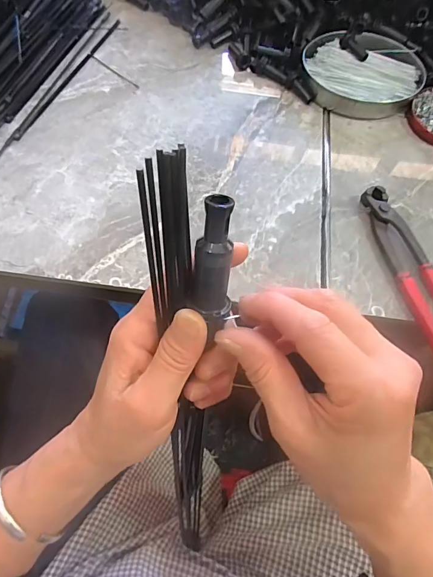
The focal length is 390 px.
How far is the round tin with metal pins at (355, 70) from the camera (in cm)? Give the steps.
Edge pixels: (304, 75), (426, 75)
Physical size ≈ 14.1 cm
Apparent size = 426 - 304 = 122 px
Distance = focal length × physical size / apparent size = 390 × 14.1 / 122 = 45.1 cm
